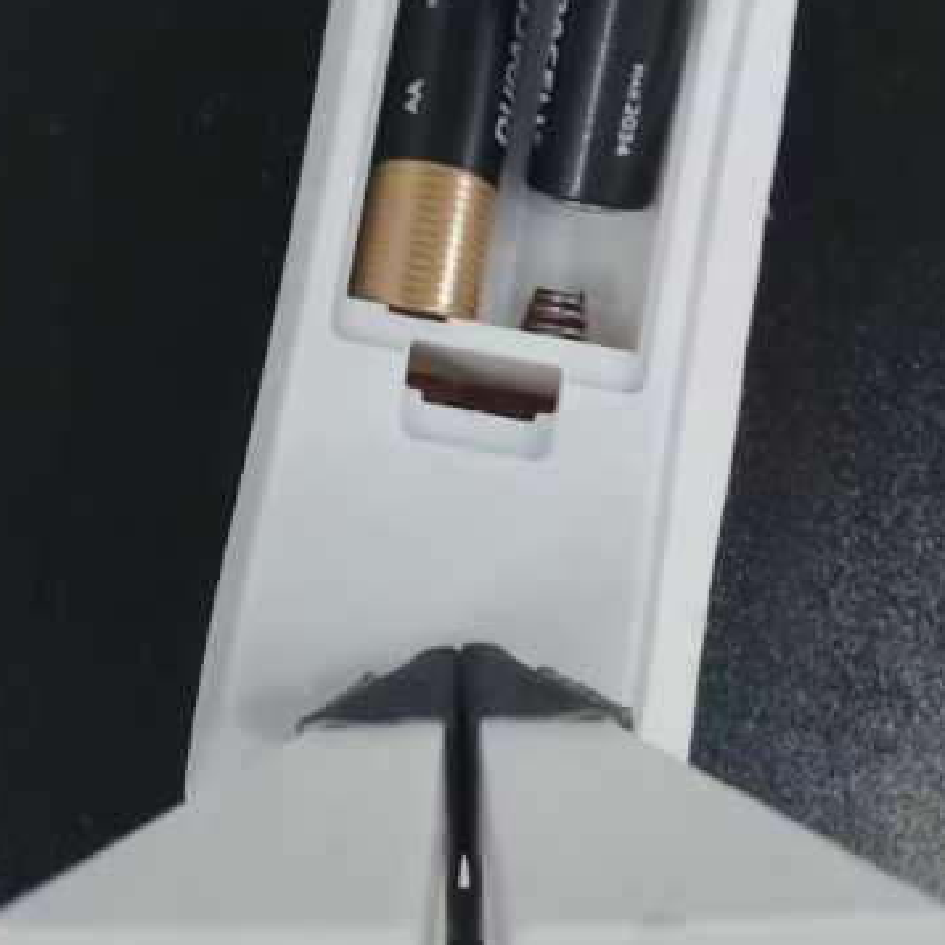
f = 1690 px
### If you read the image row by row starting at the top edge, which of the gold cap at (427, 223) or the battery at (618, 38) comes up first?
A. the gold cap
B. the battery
B

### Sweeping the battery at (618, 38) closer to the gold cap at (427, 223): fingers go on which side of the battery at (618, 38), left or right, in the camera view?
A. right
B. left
A

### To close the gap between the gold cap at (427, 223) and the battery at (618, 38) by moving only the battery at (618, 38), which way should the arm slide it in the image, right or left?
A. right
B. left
B

